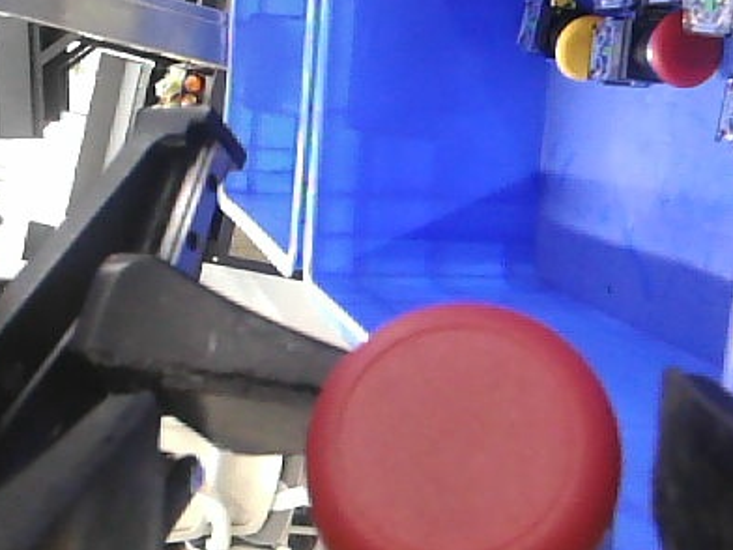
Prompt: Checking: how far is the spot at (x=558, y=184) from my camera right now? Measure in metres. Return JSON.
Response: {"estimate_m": 0.553}

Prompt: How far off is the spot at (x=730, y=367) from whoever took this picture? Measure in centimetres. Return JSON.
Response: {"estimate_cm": 19.0}

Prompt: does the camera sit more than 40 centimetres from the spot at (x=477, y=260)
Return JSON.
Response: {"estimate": true}

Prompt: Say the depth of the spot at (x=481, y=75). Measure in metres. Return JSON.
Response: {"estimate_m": 0.553}

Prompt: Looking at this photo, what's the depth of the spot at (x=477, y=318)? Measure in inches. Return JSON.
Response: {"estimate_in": 3.8}

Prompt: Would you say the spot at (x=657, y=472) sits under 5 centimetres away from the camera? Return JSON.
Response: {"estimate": false}

